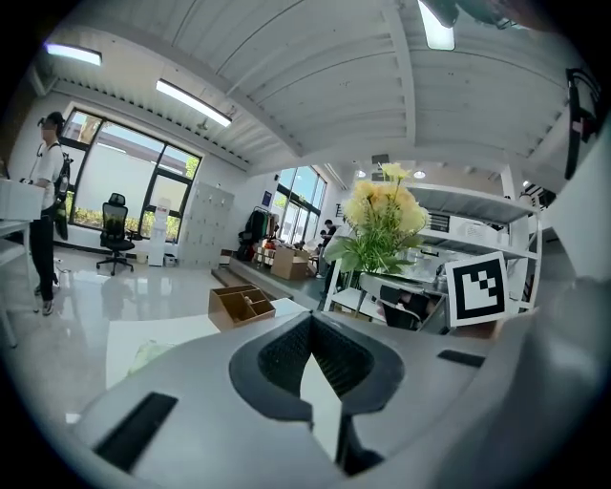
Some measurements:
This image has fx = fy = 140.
Query: I'd like the distance from the camera to the point at (x=268, y=304).
A) 33 cm
B) 53 cm
C) 86 cm
Result: B)
Query: How far is the point at (x=319, y=178) located from the point at (x=285, y=201)?
A) 132 cm
B) 241 cm
C) 440 cm
Result: B)
Query: distance from camera to the point at (x=187, y=304)?
A) 228 cm
B) 148 cm
C) 96 cm
D) 351 cm
Result: B)
Query: Estimate depth: the point at (x=409, y=213).
A) 10 cm
B) 19 cm
Result: B)
Query: I'd like the distance from the camera to the point at (x=272, y=111).
A) 50 cm
B) 90 cm
C) 27 cm
D) 164 cm
Result: D)
